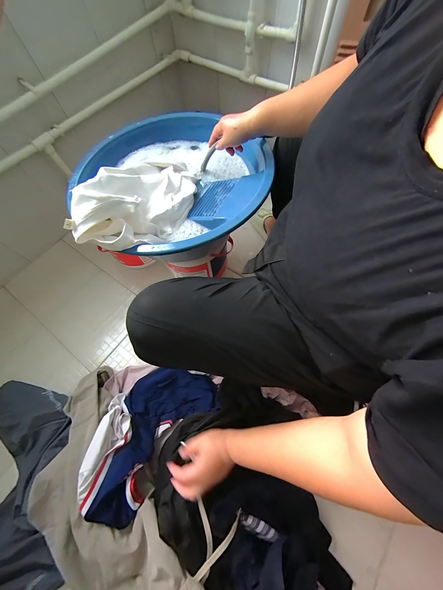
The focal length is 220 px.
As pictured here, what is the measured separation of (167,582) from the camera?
430 millimetres

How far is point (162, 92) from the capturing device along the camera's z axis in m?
1.019

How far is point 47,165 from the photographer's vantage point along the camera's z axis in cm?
80.8

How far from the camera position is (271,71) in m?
0.806

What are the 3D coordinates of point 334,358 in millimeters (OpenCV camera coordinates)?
(142, 81, 274)

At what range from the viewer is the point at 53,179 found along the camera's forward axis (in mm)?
858

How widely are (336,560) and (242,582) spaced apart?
0.255m

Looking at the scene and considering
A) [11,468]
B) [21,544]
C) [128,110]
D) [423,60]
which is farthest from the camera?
[128,110]

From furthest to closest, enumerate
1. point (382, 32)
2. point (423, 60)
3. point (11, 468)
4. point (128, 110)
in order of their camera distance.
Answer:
point (128, 110)
point (11, 468)
point (382, 32)
point (423, 60)

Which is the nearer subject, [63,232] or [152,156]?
[152,156]

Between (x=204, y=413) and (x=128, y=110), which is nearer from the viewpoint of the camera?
(x=204, y=413)

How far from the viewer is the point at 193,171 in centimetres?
61.1

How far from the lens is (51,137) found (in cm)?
78.0

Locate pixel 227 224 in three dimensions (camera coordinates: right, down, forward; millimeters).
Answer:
(12, -140, 428)

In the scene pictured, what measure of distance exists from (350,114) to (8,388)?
3.623 feet

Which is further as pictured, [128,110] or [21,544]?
[128,110]

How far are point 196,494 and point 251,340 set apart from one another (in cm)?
28.9

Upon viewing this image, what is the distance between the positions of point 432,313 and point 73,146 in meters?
1.195

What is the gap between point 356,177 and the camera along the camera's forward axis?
0.183m

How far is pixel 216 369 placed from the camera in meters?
0.306

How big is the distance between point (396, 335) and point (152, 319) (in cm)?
25.4

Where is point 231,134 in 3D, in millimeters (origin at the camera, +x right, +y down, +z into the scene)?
(21, -343, 460)

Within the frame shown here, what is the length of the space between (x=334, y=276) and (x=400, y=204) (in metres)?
0.064
